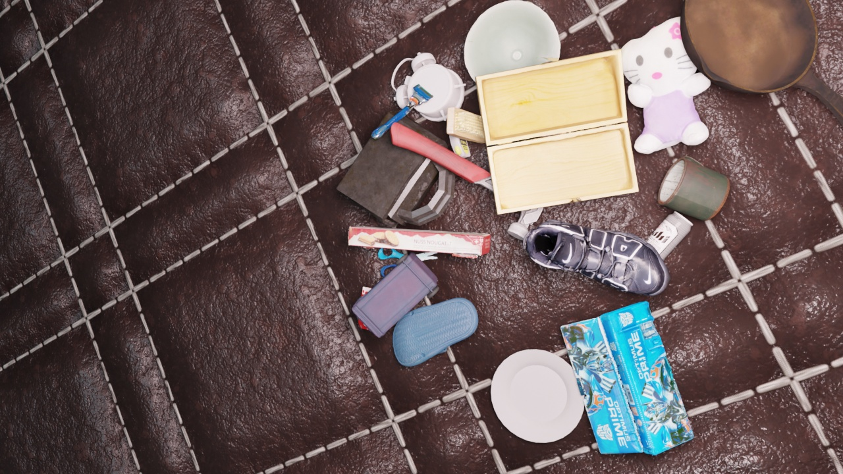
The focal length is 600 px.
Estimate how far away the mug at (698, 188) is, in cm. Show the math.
Edge pixels: (664, 175), (723, 206)
Actual size across the line of sight ≈ 11.0 cm
Size in the image = √((723 - 664)² + (206 - 175)²) = 67 px
Distance = focal length × actual size / size in the image = 600 × 11.0 / 67 = 98.5 cm
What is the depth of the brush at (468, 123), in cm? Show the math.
Edge pixels: (446, 120), (484, 132)
Actual size across the line of sight ≈ 7.4 cm
Size in the image = √((484 - 446)² + (132 - 120)²) = 40 px
Distance = focal length × actual size / size in the image = 600 × 7.4 / 40 = 111.0 cm
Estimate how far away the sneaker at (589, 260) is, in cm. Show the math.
Edge pixels: (525, 236), (669, 281)
Actual size across the line of sight ≈ 25.3 cm
Size in the image = √((669 - 525)² + (281 - 236)²) = 151 px
Distance = focal length × actual size / size in the image = 600 × 25.3 / 151 = 100.5 cm
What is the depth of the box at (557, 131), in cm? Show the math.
Edge pixels: (485, 143), (627, 120)
Actual size across the line of sight ≈ 25.3 cm
Size in the image = √((627 - 485)² + (143 - 120)²) = 144 px
Distance = focal length × actual size / size in the image = 600 × 25.3 / 144 = 105.4 cm
